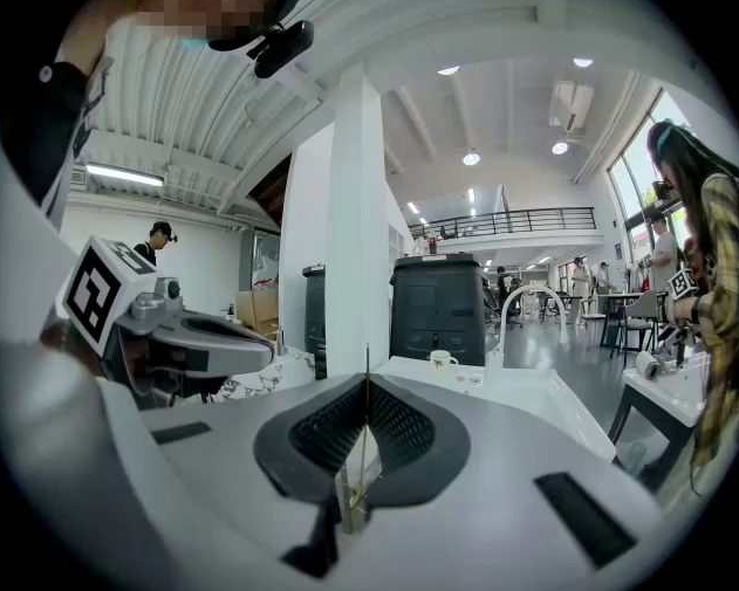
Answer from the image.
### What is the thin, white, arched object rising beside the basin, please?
It is a faucet with a curved neck.

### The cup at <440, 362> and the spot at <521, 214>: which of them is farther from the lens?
spot at <521, 214>

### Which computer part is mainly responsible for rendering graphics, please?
The graphics processing unit (GPU)

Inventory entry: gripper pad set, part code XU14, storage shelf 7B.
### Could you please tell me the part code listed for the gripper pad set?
The part code listed for the gripper pad set is XU14.

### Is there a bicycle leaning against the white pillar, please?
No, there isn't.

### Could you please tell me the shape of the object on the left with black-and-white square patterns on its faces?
A cube

